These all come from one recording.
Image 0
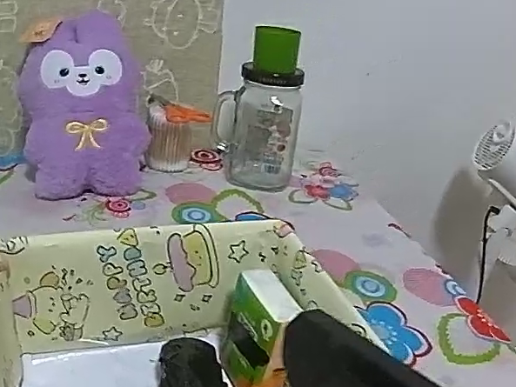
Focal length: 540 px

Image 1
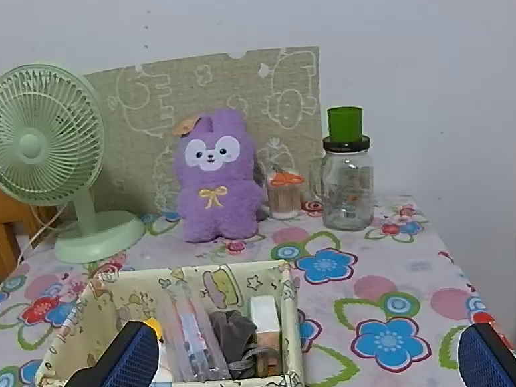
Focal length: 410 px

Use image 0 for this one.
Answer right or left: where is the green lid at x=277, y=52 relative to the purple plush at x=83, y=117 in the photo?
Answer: right
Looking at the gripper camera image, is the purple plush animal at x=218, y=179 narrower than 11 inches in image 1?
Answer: Yep.
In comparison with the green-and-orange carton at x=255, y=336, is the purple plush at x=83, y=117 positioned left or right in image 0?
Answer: left
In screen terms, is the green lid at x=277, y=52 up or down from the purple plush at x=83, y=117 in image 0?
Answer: up
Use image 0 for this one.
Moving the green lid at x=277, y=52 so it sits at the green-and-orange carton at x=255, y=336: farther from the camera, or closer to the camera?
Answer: closer
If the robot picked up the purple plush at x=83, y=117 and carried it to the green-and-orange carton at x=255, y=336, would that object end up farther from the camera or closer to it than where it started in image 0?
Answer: closer
